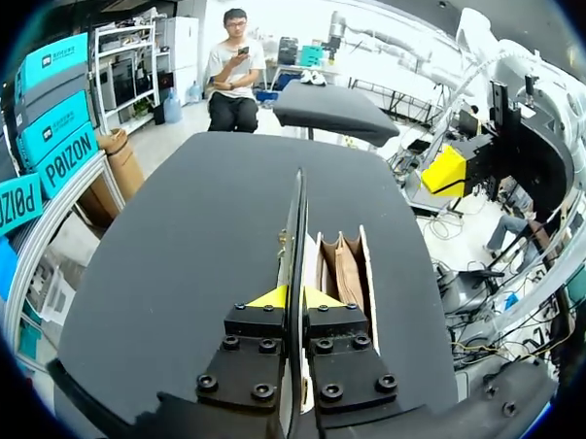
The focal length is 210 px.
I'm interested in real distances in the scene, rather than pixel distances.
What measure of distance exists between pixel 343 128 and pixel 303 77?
114.6 centimetres

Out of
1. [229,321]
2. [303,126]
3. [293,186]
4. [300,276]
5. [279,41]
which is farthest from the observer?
[279,41]

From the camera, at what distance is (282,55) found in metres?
3.426

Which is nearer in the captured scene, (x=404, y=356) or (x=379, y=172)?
(x=404, y=356)

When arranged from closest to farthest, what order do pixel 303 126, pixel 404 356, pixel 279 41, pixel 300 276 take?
pixel 300 276 < pixel 404 356 < pixel 303 126 < pixel 279 41

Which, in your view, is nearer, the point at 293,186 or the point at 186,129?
the point at 293,186

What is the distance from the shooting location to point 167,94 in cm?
260.6

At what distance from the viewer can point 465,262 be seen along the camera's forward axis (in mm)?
1364

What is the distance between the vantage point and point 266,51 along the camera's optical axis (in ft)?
11.370

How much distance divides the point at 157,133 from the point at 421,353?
138.81 inches

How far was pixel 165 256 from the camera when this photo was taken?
0.303 meters

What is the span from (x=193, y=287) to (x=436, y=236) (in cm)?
194.8

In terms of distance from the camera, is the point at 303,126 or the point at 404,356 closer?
the point at 404,356

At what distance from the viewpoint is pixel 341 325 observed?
0.075 meters

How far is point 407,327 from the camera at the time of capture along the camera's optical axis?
259 millimetres

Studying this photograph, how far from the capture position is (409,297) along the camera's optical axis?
0.298 m

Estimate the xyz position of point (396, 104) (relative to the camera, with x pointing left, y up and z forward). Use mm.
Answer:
(-2506, 2790, 3984)

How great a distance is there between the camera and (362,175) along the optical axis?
0.544 metres

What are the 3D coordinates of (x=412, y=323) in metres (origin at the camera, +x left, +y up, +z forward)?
(-0.193, -0.172, 0.263)

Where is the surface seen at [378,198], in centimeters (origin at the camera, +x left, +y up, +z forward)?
(-21.1, 5.1, 47.7)

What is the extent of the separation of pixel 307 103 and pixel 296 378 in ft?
3.964

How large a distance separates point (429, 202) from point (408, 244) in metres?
1.630

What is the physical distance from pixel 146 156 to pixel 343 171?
252.3 centimetres
